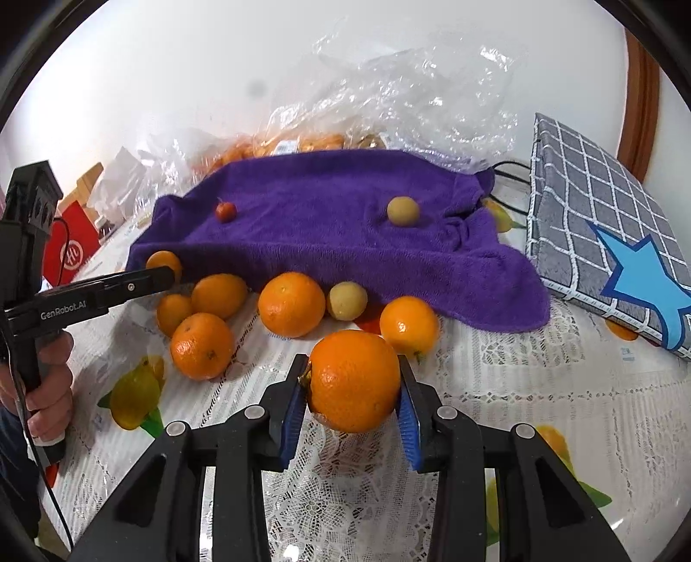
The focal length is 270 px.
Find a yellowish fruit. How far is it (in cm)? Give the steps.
Location: (346, 301)
Endpoints: (326, 301), (367, 301)
Size in the image = 367 - 326 = 41 px
Physical size ~ 2.3 cm
Depth = focal length * physical size / size in the image = 270 * 2.3 / 41 = 15.1 cm
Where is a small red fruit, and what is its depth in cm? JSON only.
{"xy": [226, 211], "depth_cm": 25.7}
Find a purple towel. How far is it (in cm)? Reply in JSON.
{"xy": [310, 213], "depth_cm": 24.8}
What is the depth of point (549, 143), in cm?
21.7
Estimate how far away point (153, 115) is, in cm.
42.7
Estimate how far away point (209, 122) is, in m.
0.45
